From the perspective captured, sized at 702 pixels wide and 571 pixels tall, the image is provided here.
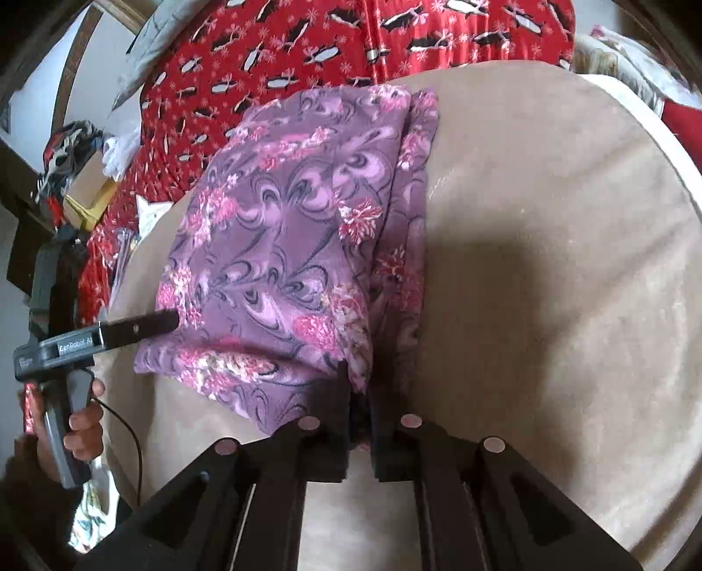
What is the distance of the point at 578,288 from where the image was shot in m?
0.079

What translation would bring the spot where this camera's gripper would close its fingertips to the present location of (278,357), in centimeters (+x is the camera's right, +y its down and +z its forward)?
(-4.2, -0.7, 0.6)

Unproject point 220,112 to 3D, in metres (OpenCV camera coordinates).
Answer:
(-0.239, -0.329, 0.342)

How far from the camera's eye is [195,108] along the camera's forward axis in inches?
12.96

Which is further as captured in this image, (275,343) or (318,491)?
(275,343)

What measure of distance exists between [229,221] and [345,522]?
0.605ft

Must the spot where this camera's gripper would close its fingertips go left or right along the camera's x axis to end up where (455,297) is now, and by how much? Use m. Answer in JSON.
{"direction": "right", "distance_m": 0.040}

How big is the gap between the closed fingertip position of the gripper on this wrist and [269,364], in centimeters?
4.6

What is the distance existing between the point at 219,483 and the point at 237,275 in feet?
0.397

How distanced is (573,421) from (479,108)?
0.654 feet

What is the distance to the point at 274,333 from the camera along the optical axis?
0.449ft

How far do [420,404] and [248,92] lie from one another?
0.470 m

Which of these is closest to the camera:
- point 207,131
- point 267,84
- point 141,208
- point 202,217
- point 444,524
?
point 444,524

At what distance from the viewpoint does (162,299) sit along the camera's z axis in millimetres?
187

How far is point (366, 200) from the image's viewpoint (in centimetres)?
13.3

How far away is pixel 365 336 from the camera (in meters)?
0.113

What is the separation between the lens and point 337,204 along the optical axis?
0.133 m

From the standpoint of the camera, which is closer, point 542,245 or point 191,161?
point 542,245

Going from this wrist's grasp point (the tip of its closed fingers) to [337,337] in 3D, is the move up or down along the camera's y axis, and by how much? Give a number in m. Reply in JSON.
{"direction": "up", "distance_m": 0.020}

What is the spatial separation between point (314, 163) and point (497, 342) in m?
0.141

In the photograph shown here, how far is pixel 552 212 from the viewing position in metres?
0.095

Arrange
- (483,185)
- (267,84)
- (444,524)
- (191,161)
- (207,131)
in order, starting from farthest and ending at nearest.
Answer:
(191,161), (207,131), (267,84), (483,185), (444,524)

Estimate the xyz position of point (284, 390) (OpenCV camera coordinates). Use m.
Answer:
(-0.035, 0.044, 0.125)

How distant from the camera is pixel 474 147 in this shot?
13.3cm

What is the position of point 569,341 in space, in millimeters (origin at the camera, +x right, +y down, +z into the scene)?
(78, 15, 75)

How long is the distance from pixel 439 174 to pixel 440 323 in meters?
0.088

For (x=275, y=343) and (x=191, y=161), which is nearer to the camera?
(x=275, y=343)
